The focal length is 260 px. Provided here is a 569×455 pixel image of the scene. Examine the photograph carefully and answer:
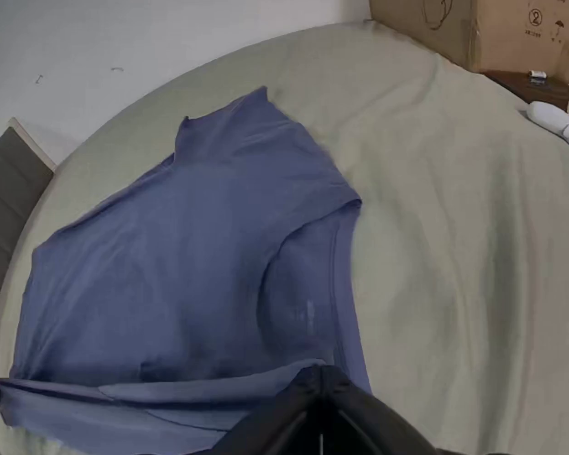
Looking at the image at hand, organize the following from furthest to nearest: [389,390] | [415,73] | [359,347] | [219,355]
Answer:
1. [415,73]
2. [219,355]
3. [359,347]
4. [389,390]

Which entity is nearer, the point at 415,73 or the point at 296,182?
the point at 296,182

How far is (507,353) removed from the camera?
0.115 metres

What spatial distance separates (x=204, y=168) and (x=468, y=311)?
0.337 metres

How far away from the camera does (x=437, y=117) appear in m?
0.272

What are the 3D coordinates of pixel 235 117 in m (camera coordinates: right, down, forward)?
(-0.084, -0.183, 0.407)

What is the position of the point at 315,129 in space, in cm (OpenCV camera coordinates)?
(3.6, -12.5, 31.6)

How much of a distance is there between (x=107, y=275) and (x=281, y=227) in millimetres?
246

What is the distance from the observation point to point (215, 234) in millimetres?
259

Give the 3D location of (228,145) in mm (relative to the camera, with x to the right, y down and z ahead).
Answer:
(-81, -117, 356)

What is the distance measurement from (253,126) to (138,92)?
2.691 feet

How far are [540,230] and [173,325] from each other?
1.135 feet

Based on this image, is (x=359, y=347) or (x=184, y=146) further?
(x=184, y=146)

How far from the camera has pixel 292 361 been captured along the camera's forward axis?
161mm

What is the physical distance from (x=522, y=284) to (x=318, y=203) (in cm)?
19.0

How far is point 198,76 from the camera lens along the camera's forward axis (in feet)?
2.278

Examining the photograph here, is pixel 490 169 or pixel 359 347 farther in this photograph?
pixel 490 169

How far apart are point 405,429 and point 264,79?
1.862 ft

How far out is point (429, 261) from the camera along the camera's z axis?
0.574 feet

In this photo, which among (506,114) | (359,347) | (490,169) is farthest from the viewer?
(506,114)

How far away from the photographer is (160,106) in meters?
0.632

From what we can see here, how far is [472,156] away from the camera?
22.2 cm

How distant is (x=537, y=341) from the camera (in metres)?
0.110
